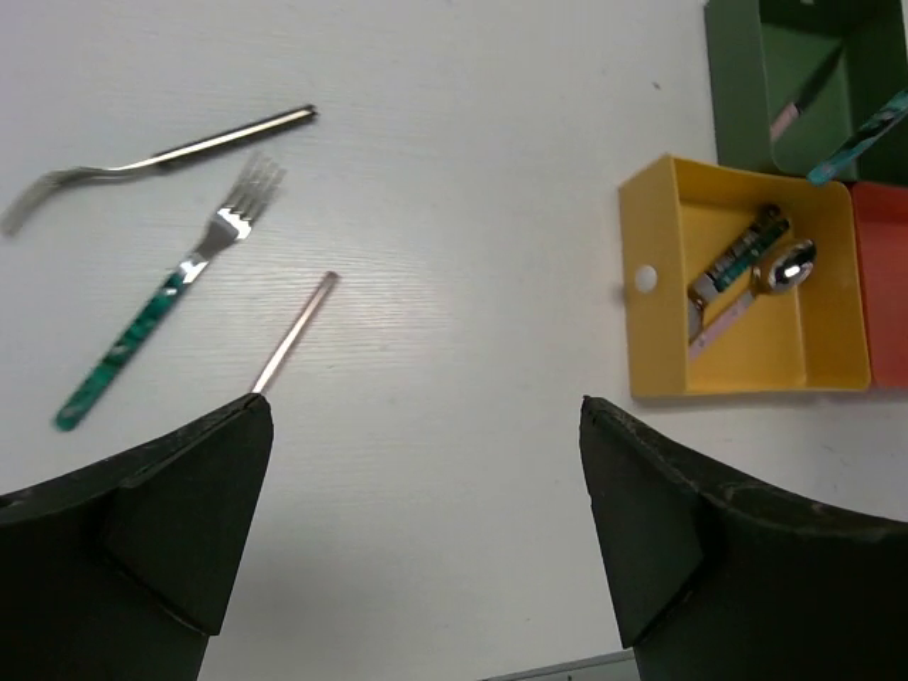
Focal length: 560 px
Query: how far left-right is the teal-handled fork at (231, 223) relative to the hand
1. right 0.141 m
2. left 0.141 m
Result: 2
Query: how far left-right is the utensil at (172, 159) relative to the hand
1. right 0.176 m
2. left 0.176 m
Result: 2
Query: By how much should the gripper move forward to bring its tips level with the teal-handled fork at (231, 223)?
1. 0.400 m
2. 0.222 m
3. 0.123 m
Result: 2
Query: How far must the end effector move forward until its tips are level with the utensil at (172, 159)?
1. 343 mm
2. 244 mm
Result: 2
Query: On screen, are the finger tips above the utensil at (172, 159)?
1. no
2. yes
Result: 1
